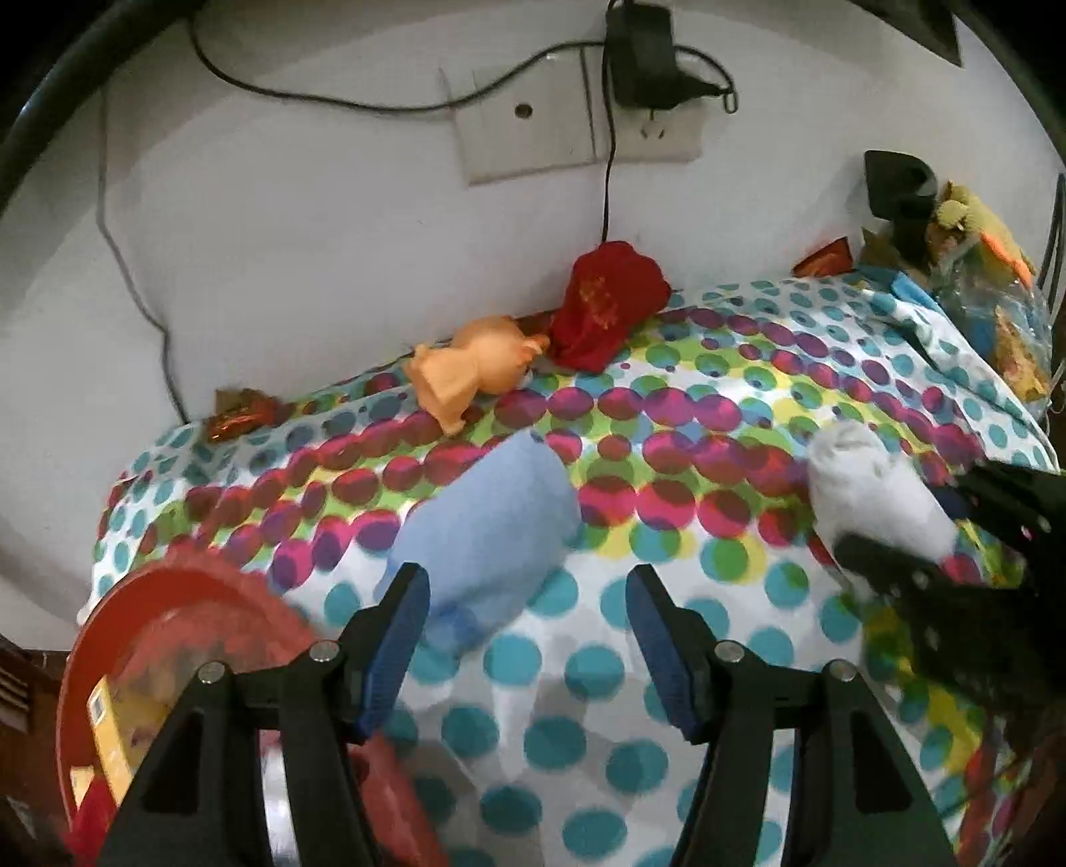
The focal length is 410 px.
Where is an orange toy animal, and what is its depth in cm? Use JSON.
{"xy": [474, 374], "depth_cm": 22.1}
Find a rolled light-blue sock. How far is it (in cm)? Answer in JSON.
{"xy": [487, 527], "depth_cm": 15.3}
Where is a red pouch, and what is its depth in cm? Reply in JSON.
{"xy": [607, 307], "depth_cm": 23.2}
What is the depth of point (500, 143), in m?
0.194
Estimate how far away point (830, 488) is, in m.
0.139
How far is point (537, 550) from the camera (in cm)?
16.0
